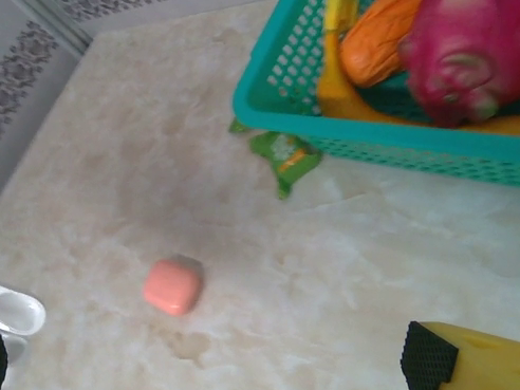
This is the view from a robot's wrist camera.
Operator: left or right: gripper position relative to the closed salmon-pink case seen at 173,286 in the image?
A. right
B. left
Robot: A
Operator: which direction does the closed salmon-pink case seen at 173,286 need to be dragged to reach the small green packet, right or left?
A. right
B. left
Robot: A
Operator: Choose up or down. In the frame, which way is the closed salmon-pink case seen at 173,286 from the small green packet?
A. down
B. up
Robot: A
